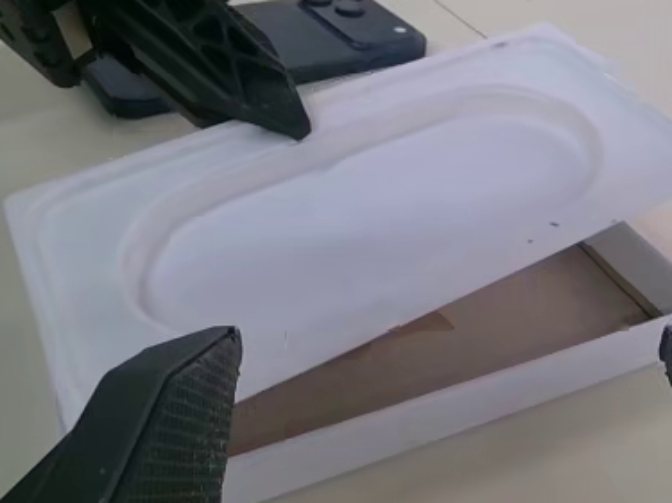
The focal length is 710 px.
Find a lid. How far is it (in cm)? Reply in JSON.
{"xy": [448, 169], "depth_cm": 19.7}
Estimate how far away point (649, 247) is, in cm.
24.6
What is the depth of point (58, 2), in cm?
18.9
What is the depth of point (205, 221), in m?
0.186
